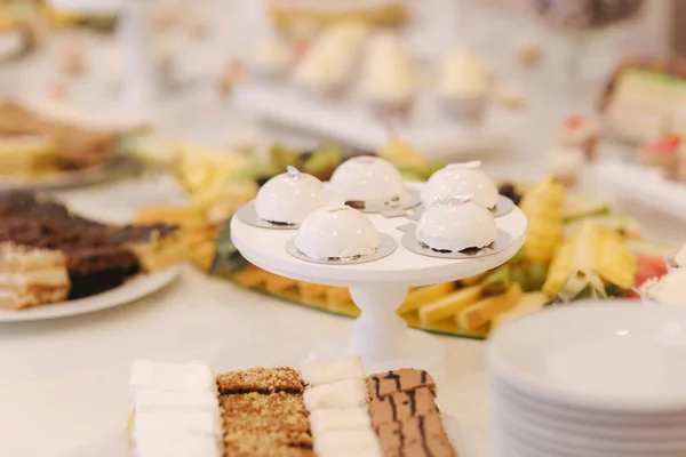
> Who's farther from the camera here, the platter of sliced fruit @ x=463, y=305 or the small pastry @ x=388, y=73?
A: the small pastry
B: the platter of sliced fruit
A
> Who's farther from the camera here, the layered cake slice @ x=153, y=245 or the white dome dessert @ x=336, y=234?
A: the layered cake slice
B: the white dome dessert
A
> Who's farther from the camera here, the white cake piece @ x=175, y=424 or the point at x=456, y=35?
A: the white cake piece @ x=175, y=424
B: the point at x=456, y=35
B
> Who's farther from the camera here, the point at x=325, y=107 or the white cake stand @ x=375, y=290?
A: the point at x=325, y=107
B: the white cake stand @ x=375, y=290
A
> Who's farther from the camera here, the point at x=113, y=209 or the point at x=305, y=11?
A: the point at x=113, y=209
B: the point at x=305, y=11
B
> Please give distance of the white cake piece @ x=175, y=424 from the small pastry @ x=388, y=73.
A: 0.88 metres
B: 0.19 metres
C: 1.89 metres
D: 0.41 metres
A
